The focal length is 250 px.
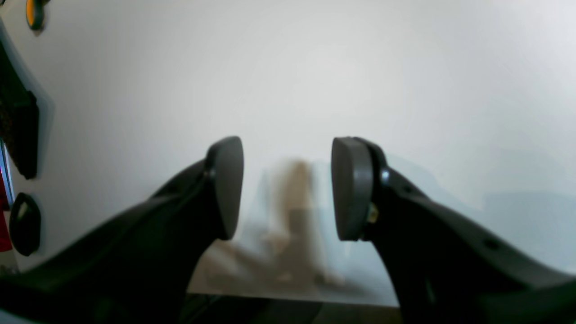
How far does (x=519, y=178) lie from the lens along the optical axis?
0.111 meters

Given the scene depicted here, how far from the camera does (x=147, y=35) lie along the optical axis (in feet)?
0.746

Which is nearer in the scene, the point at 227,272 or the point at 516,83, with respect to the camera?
the point at 516,83

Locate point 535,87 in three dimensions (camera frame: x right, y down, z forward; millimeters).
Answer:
(106, -33, 105)

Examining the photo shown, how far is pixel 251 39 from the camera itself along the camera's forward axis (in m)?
0.170

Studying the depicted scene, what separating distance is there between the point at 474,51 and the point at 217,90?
0.165 m

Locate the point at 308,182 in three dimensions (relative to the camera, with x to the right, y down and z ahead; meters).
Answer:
(0.011, 0.012, 0.163)

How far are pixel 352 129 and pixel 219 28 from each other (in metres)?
0.128

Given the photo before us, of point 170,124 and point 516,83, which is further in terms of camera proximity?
point 170,124

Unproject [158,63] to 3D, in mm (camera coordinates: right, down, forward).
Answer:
(-124, -94, 225)

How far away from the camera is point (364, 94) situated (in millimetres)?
139

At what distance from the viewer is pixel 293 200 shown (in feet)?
0.560

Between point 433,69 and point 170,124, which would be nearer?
point 433,69

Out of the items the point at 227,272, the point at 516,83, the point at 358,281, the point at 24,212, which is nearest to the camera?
the point at 516,83

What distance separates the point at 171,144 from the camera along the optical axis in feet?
0.759

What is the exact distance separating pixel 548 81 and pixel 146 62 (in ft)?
0.948

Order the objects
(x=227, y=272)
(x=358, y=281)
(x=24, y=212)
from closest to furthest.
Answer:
(x=358, y=281), (x=227, y=272), (x=24, y=212)

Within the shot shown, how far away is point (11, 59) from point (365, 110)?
0.566 meters

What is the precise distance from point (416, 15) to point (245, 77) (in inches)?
4.39

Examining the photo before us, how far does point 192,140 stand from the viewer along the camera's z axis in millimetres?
217

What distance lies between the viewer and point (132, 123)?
10.08 inches

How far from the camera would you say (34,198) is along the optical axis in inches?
15.84

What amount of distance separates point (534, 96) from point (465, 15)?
47 millimetres
